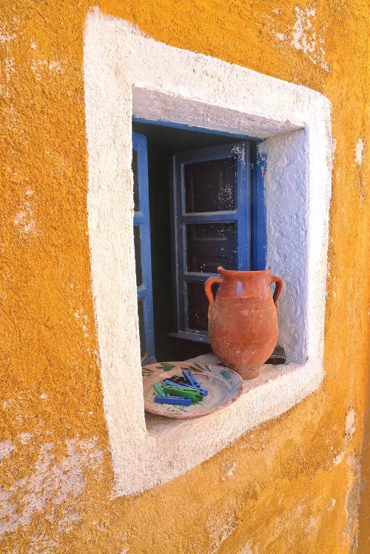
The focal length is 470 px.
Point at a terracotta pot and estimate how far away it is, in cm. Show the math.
Pixel: (243, 319)
Edges: (243, 272), (244, 378)
Size in pixels = √((244 - 243)² + (378 - 272)²) = 106 px
Real size ≈ 22.5 cm
Distance from the camera = focal length · real size / size in pixels = 470 · 22.5 / 106 = 99.8 cm
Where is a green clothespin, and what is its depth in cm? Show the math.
Pixel: (183, 393)
Edges: (163, 387), (202, 399)
Size in pixels = √((202 - 163)² + (399 - 387)²) = 41 px
Real size ≈ 8.0 cm
Distance from the camera = focal length · real size / size in pixels = 470 · 8.0 / 41 = 91.7 cm
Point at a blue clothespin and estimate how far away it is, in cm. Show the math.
Pixel: (186, 386)
Edges: (163, 381), (207, 392)
Size in pixels = √((207 - 163)² + (392 - 381)²) = 45 px
Real size ≈ 9.1 cm
Distance from the camera = focal length · real size / size in pixels = 470 · 9.1 / 45 = 95.0 cm
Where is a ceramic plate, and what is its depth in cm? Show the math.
Pixel: (207, 380)
Edges: (143, 388), (242, 387)
Size in pixels = √((242 - 143)² + (388 - 387)²) = 99 px
Real size ≈ 20.4 cm
Distance from the camera = focal length · real size / size in pixels = 470 · 20.4 / 99 = 96.8 cm
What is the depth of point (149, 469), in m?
0.814
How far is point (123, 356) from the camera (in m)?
0.762
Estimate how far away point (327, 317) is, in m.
1.154
